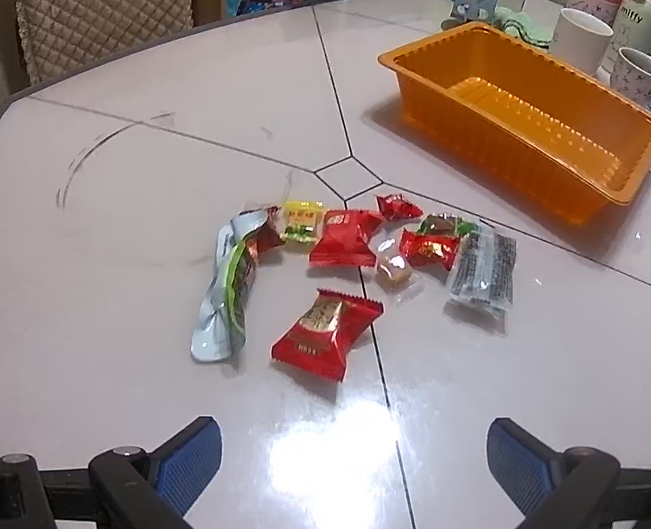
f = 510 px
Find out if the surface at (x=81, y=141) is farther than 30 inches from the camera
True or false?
false
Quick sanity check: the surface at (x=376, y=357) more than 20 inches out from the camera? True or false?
false
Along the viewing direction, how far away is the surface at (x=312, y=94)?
21.5 inches
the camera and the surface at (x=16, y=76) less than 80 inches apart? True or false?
true
